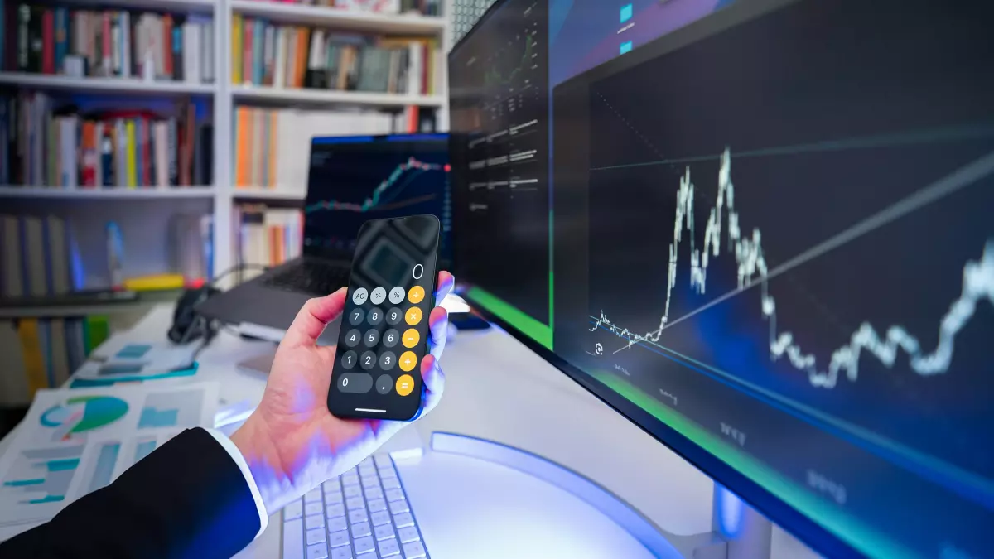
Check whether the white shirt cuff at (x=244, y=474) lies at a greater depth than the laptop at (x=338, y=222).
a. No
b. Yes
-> a
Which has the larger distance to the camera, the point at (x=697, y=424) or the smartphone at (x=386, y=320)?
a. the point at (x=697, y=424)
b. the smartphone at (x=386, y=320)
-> b
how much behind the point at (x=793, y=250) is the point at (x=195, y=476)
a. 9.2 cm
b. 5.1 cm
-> a
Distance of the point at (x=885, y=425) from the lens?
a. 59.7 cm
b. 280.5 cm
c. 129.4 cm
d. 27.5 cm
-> d
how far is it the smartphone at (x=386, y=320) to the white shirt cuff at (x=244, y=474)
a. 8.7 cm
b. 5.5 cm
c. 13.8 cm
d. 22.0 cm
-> c
